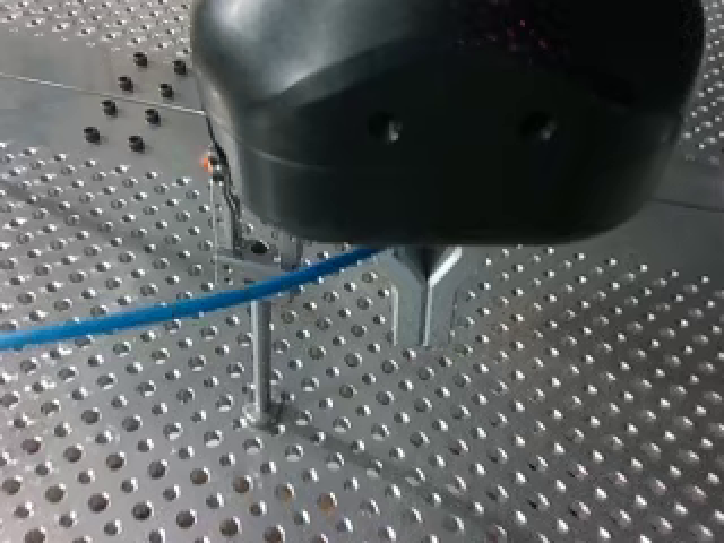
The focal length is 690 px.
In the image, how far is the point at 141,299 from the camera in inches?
15.08

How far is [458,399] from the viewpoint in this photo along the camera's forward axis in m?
0.362

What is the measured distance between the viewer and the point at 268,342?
0.300 metres

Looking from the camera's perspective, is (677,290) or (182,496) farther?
(677,290)

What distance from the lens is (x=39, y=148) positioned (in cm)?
45.3

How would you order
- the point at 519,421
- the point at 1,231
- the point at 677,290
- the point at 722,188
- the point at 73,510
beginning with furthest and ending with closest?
the point at 722,188
the point at 677,290
the point at 1,231
the point at 519,421
the point at 73,510

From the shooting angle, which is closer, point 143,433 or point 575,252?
point 143,433

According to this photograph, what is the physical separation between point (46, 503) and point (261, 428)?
10.0cm

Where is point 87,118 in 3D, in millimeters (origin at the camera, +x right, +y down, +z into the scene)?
(-188, -104, 477)

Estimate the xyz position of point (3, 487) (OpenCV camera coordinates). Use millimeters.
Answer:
(-162, 98, 311)

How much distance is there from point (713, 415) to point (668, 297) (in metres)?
0.082

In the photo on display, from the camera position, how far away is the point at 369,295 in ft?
1.320

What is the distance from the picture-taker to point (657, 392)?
37.8cm

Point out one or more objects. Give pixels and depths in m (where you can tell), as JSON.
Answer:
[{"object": "clip", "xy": [243, 263]}, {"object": "thin post", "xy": [263, 363], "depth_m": 0.309}]

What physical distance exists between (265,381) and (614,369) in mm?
198

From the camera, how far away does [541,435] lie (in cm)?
35.4

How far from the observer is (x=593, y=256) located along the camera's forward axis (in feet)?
1.453

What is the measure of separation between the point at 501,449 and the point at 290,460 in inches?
4.17
